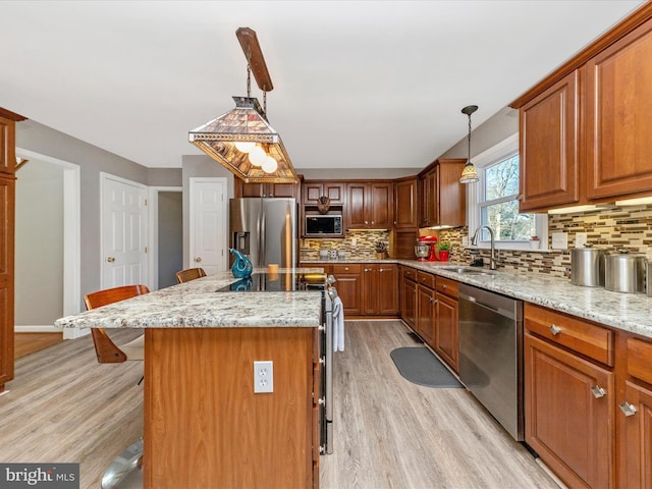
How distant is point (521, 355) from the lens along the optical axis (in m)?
1.57

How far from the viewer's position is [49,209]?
12.2ft

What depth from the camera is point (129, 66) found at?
2031mm

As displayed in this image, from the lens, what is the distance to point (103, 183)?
3873 millimetres

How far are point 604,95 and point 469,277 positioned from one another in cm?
126

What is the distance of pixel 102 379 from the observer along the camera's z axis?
2.39 metres

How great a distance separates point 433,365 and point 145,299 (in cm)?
243

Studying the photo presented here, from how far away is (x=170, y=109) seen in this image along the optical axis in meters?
2.71

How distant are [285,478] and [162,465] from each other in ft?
1.57

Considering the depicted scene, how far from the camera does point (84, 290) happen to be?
355cm

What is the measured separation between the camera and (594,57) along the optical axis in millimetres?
1448

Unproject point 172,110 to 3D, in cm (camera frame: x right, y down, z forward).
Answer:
(-149, -130, 273)

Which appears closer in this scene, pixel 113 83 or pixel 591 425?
pixel 591 425

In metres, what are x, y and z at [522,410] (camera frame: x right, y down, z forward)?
(1.09, 0.92, 1.56)

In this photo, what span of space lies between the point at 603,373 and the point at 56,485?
2.52 m

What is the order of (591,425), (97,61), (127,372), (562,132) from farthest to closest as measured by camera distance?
(127,372), (97,61), (562,132), (591,425)

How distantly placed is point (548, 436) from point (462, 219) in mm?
2488

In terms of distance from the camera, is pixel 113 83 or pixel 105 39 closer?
pixel 105 39

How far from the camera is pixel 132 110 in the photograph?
2736 millimetres

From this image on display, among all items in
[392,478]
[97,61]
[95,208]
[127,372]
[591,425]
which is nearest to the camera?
[591,425]

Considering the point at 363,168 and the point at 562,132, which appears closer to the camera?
the point at 562,132

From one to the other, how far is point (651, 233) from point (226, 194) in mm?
4220

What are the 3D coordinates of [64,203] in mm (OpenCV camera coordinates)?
(-3213, -507, 3455)
